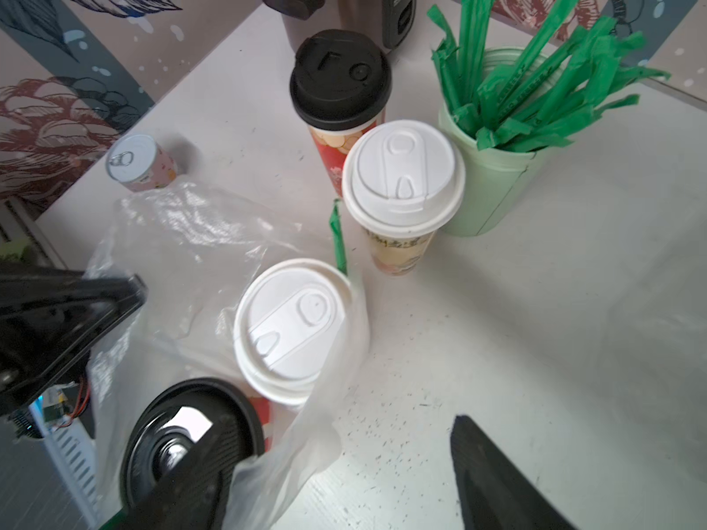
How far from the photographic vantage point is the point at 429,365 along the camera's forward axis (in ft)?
1.126

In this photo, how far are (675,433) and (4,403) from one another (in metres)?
0.522

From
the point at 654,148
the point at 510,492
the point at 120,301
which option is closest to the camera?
the point at 510,492

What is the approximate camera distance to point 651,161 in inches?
15.13

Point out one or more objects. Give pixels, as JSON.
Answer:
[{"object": "wrapped green straw", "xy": [338, 239]}]

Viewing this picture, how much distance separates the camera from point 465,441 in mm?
87

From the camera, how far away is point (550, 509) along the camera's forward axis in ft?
0.210

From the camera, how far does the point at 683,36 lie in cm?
39.4

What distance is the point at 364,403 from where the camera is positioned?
33.8 centimetres

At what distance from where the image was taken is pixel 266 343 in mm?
185

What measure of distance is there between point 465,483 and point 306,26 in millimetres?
467

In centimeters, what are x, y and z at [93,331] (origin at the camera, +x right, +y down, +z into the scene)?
(-14.4, 3.5, 16.0)

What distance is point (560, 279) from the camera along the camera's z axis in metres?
0.355

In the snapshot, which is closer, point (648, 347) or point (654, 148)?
point (648, 347)

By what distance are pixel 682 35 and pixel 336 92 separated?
487mm

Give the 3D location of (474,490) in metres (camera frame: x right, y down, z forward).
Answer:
(0.033, 0.057, 0.083)

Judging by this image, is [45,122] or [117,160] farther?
[45,122]

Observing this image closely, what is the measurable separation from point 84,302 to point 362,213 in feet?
0.552
